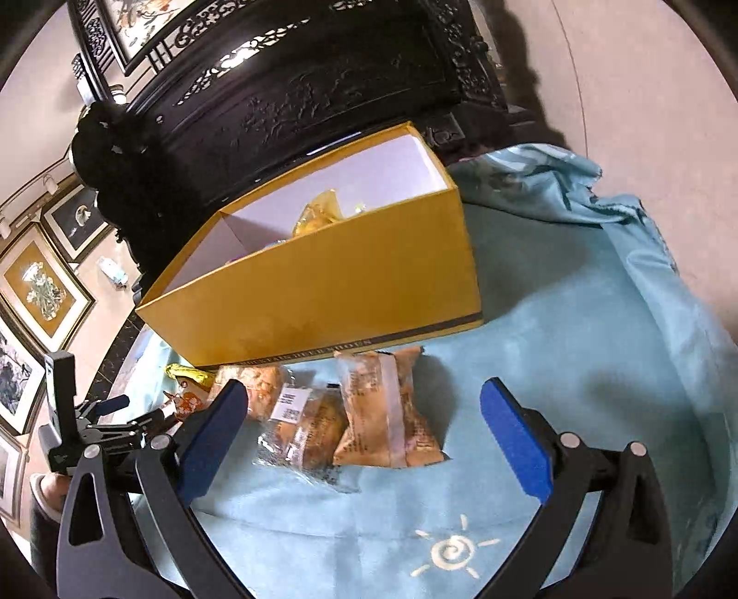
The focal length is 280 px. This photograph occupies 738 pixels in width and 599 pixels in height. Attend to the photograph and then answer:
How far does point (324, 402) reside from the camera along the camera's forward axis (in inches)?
7.52

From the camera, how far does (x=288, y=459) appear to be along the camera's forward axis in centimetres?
17.2

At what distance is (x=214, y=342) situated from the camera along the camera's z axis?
248mm

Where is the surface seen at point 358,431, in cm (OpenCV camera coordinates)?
(-0.5, 7.8, 15.9)

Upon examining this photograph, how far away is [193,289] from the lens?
0.20 m

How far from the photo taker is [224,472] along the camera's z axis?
0.650 ft

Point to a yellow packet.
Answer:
(323, 214)

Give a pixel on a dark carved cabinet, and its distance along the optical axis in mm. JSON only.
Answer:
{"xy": [300, 92], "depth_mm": 362}

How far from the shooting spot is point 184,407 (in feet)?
0.78

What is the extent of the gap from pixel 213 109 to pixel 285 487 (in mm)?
557

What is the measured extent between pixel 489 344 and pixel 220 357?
0.844 feet

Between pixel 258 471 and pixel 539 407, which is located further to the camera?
pixel 258 471

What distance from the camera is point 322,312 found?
0.21 metres

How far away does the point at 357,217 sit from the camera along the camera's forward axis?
0.15 m

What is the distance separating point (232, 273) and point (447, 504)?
0.674 feet

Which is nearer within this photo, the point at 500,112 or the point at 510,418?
the point at 510,418

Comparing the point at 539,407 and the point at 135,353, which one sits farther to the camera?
the point at 135,353

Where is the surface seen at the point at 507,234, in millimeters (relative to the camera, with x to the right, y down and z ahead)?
(149, -71, 269)

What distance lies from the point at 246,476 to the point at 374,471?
0.12 metres
